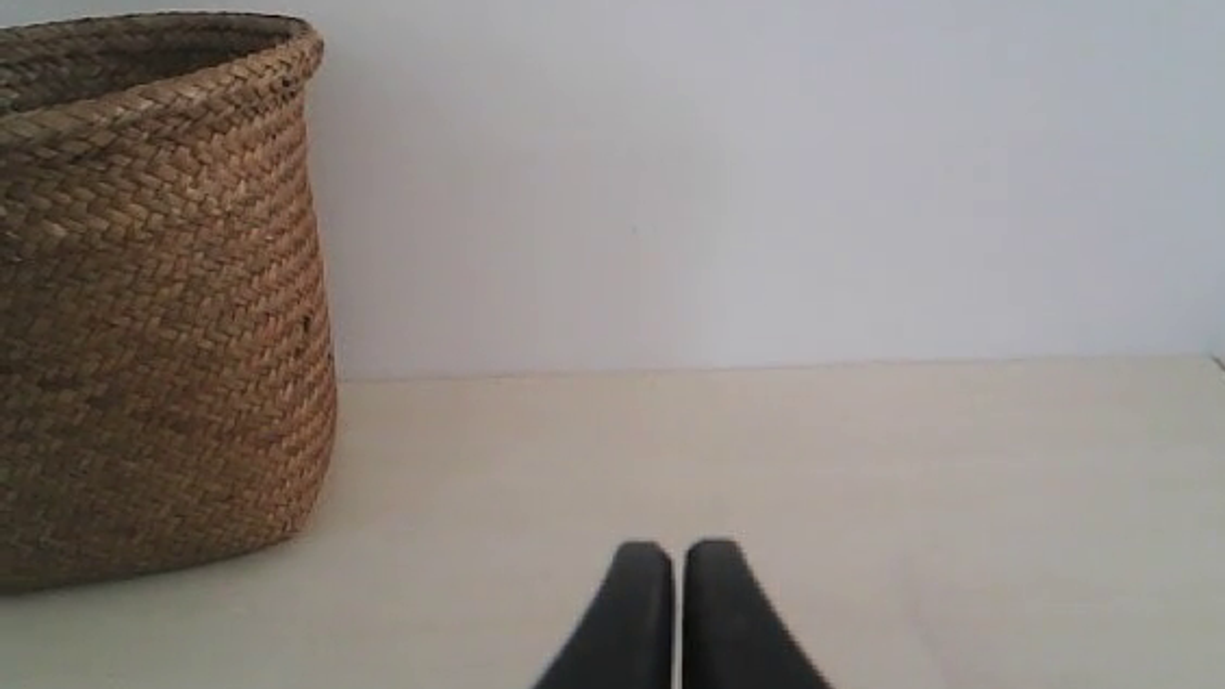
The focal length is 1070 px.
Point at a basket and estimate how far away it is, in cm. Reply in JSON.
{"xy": [170, 396], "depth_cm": 47.8}
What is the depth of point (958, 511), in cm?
55.3
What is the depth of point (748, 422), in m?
0.64
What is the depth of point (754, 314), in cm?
68.8
